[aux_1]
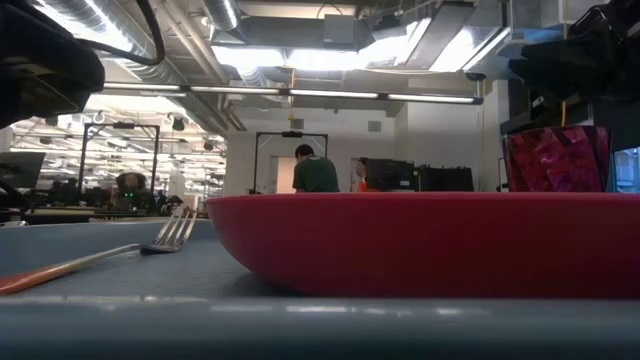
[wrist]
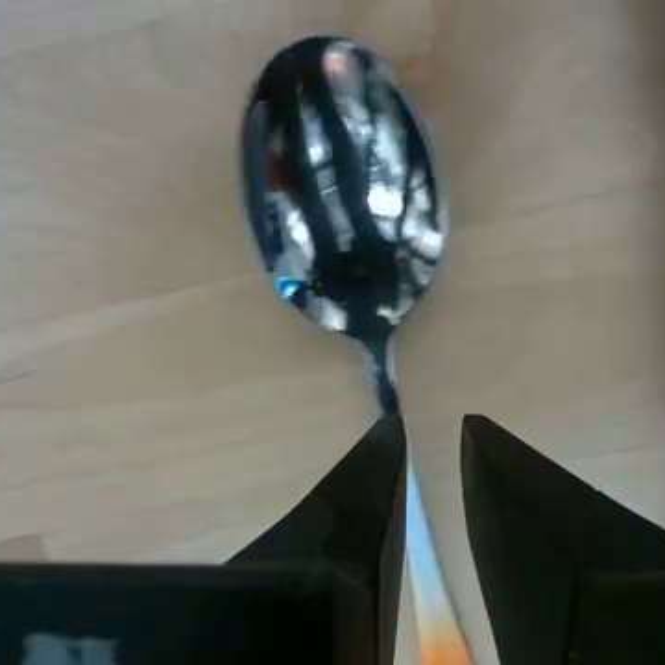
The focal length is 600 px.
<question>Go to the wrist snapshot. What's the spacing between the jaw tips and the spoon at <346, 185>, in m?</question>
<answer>0.049</answer>
